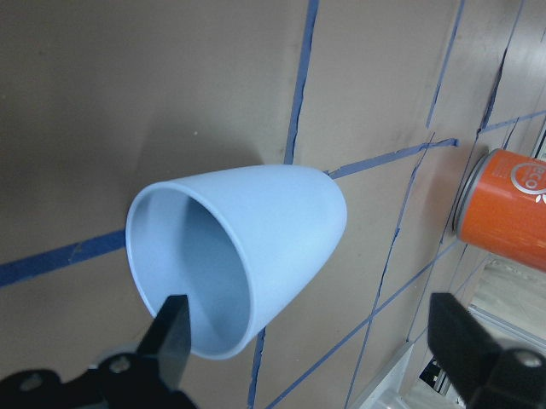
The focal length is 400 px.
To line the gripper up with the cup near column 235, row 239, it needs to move 3 centimeters left.
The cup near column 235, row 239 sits 15 centimeters from the camera.
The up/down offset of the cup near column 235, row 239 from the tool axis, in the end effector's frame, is 3 centimeters up.
